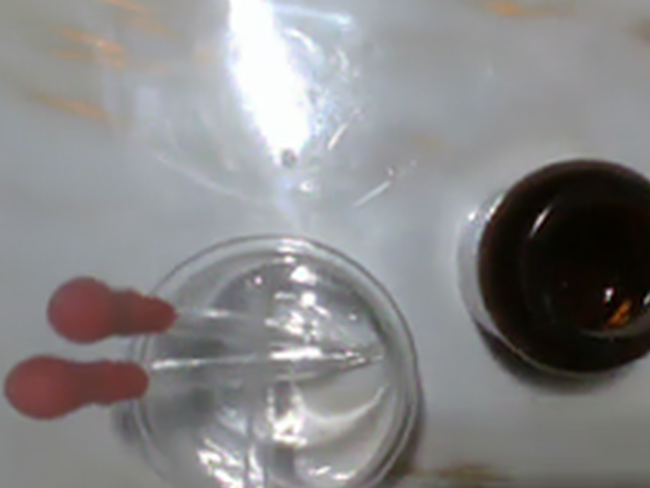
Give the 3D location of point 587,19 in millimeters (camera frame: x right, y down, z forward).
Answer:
(80, -68, 424)

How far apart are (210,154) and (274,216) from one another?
0.027m

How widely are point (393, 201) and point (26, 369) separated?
0.506ft

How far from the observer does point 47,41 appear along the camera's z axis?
1.395 feet

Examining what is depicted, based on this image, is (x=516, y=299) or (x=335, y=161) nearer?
(x=516, y=299)

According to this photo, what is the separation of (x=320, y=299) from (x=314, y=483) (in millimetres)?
57

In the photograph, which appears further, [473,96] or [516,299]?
[473,96]

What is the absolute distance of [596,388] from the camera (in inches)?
16.66

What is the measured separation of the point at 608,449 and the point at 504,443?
33 millimetres

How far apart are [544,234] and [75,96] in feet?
0.547

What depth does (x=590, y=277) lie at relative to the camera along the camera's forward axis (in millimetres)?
326

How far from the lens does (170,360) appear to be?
42.0 cm

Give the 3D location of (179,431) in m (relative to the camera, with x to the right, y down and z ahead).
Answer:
(-0.044, 0.057, 0.422)

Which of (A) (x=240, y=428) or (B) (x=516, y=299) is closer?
(B) (x=516, y=299)

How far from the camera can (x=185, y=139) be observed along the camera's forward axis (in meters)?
0.425

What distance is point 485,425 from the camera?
0.423 metres

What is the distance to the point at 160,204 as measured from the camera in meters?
0.424

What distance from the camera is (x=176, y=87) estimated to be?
42.5 centimetres

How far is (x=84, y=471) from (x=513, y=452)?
0.431ft

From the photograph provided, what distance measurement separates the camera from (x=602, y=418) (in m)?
0.423

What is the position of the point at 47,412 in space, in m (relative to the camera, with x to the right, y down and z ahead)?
(-0.060, 0.037, 0.304)
